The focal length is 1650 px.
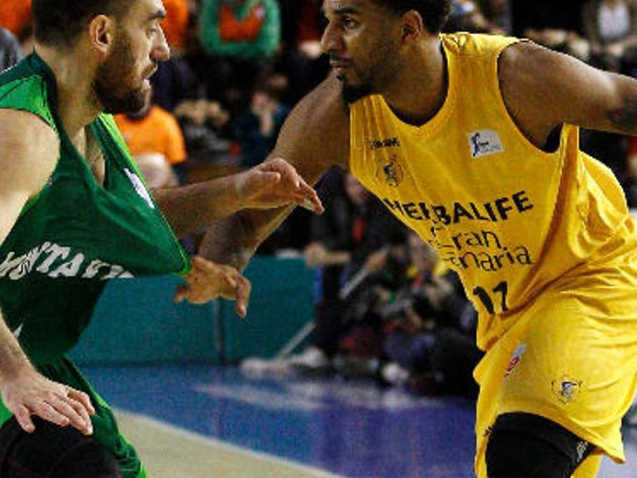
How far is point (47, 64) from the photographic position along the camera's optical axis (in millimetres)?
3703

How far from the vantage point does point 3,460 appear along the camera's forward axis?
3348 millimetres

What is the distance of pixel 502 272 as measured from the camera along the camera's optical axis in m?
4.67

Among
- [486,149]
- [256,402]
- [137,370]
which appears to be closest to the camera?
[486,149]

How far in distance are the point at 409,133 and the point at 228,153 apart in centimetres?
862

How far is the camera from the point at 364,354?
11.3 m

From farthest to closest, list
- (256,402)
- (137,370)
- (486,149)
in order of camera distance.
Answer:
(137,370)
(256,402)
(486,149)

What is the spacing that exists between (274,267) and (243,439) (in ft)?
13.9

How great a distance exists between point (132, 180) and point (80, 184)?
11.7 inches

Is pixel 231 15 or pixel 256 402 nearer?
pixel 256 402

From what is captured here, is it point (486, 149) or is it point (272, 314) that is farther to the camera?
point (272, 314)

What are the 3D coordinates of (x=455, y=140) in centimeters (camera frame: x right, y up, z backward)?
(38, 27, -453)

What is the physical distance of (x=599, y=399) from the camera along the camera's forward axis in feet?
14.4

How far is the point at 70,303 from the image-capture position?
3.88 metres

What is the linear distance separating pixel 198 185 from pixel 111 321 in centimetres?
841

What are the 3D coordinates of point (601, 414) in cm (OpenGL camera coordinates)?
(76, -47, -440)

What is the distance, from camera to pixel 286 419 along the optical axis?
9229mm

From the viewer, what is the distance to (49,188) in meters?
3.59

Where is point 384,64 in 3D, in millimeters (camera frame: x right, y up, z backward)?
(183, 480, -4547)

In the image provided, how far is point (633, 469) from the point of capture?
733 centimetres

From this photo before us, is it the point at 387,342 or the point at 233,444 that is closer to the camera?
the point at 233,444

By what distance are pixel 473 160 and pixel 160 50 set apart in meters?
1.09

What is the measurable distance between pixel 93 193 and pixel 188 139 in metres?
9.52
